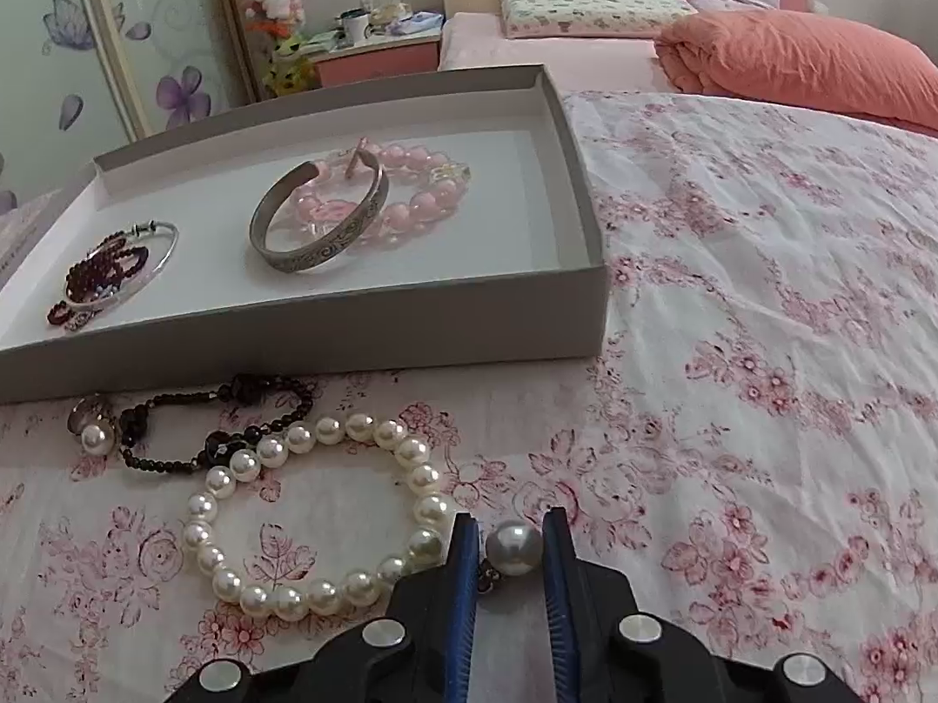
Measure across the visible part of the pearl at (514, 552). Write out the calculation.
Actual size ~ 1.3 cm
Edges: (514, 520), (514, 575)
Apparent size = 575 - 520 = 55 px
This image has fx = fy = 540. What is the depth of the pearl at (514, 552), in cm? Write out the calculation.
Distance from the camera = focal length * actual size / apparent size = 540 * 1.3 / 55 = 12.8 cm
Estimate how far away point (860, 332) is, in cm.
16.8
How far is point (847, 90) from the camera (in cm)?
81.3
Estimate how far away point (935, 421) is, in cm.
14.1
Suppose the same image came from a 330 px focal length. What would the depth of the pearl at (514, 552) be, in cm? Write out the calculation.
Distance from the camera = focal length * actual size / apparent size = 330 * 1.3 / 55 = 7.8 cm
